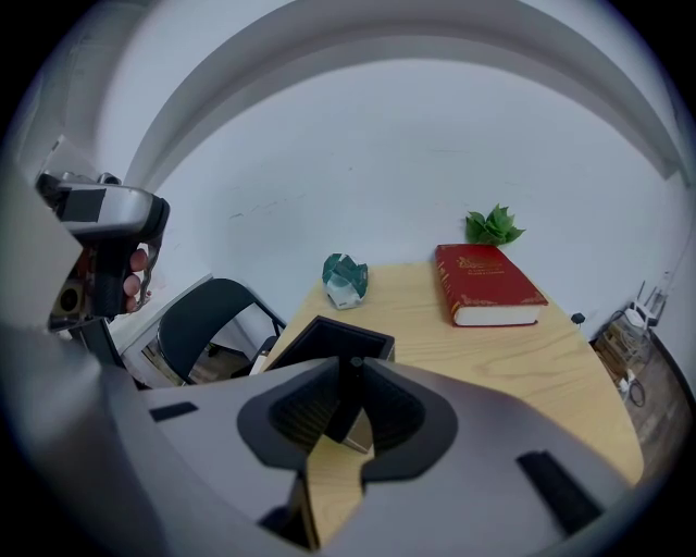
[request] Compared with pixel column 420, row 240, is pixel column 394, row 321 farther from the camera? Format: JSON
[reply] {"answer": false}
[request] Distance of pixel column 311, row 181 from the lens? Use mm. Format: JSON
[reply] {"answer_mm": 440}
[request] what's the real distance pixel column 433, row 359 to pixel column 394, row 321
Use mm. Format: JSON
[reply] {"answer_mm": 103}
[request] How far from the camera would you say pixel column 283, row 201 is? Use mm. Format: JSON
[reply] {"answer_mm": 487}
[request] Of pixel column 433, row 359 and pixel column 424, row 231, which lies nearer to the camera? Format: JSON
[reply] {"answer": "pixel column 433, row 359"}
[request] Calculate the distance from pixel column 283, row 201 to pixel column 311, row 181. Use mm. Format: JSON
[reply] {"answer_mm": 120}
[request] Report the depth value at pixel column 479, row 274. Use mm. Format: JSON
[reply] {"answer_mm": 296}
